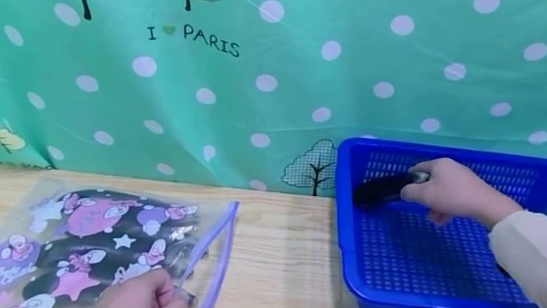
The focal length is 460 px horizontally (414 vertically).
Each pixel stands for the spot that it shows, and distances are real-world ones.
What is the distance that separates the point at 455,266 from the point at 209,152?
37.2 cm

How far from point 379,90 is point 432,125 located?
0.344ft

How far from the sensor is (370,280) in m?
0.58

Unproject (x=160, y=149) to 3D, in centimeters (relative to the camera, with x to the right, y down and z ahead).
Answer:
(-15.3, -0.7, 63.4)

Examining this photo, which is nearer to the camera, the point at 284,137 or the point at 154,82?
the point at 154,82

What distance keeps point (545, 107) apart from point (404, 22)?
0.795 ft

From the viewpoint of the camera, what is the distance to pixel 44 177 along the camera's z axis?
2.215ft

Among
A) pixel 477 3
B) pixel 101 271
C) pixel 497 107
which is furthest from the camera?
pixel 497 107

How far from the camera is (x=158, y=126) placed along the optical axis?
588 mm

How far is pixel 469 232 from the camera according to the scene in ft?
2.13

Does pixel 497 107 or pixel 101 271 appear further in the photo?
pixel 497 107

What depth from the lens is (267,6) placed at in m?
0.47

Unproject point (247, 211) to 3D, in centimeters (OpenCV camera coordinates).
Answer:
(-3.7, 9.0, 66.3)

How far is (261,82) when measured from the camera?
0.55 meters

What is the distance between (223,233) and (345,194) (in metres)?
0.17

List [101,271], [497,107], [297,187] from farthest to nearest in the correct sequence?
[297,187]
[497,107]
[101,271]

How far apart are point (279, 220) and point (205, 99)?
0.21 m

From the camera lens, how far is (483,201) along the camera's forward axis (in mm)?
454

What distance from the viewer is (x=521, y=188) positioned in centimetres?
67.4

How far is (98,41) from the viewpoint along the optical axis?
1.640 ft

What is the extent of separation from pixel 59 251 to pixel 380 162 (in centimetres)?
42.9

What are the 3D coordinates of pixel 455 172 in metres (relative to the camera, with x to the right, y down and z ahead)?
(0.201, 0.023, 0.498)

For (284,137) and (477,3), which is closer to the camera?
(477,3)
